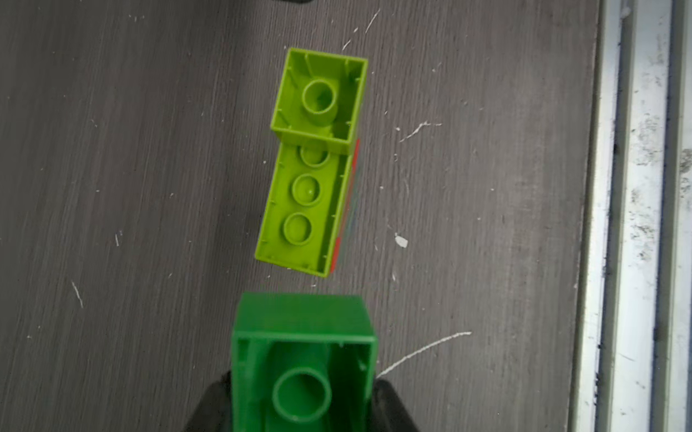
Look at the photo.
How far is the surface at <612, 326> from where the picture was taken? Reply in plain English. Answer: It's 271 mm away.
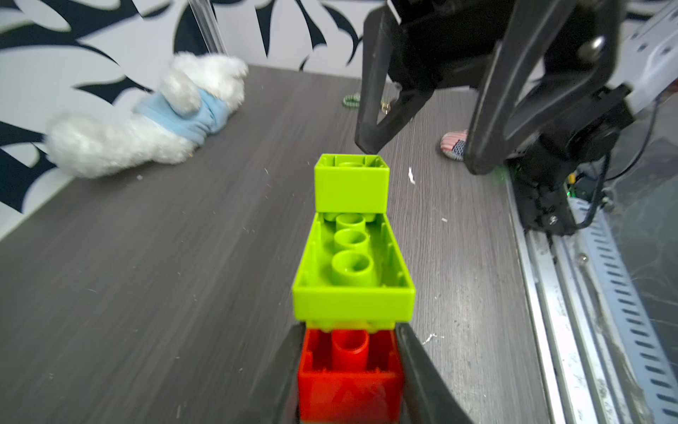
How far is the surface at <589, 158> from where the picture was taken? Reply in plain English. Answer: It's 303 mm away.
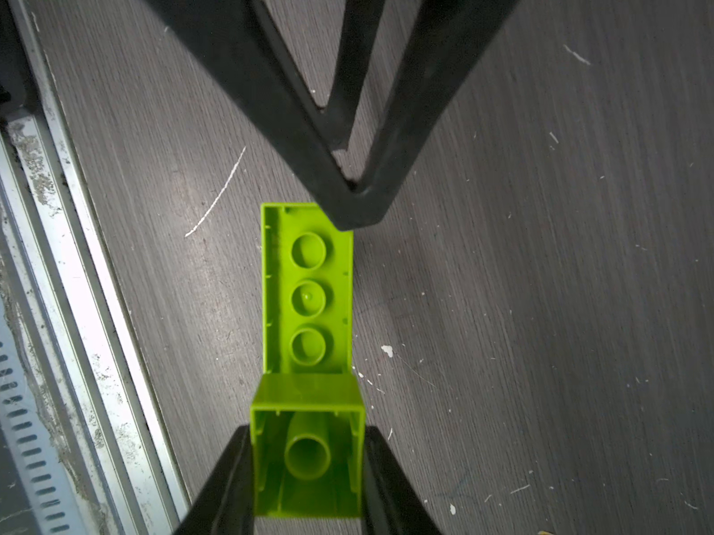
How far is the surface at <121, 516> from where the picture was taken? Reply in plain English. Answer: It's 225 mm away.
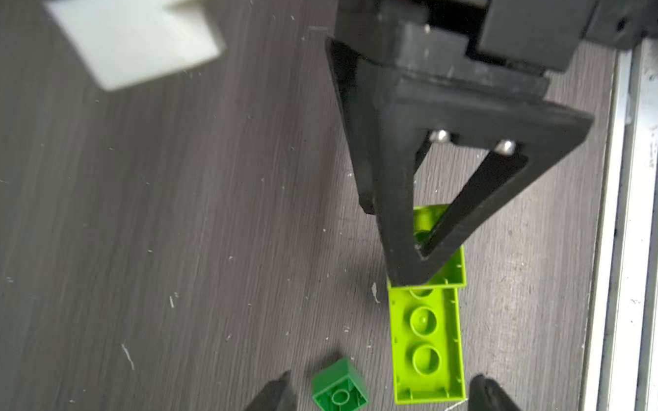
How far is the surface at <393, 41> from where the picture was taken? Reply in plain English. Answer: It's 74 mm away.
